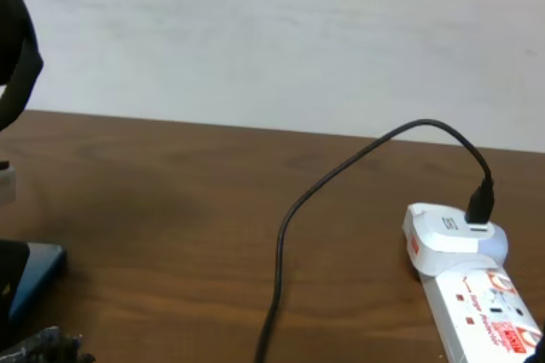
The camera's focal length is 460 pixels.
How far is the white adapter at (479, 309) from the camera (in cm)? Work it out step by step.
Actual span ≈ 6.2 cm
Opposite edges: (437, 325), (519, 295)
Apparent span = sqrt((519 - 437)^2 + (325 - 295)^2) = 87 px
Depth = focal length * actual span / apparent span = 460 * 6.2 / 87 = 32.8 cm
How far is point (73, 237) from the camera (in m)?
0.384
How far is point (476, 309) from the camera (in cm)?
31.1
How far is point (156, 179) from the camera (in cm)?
47.5
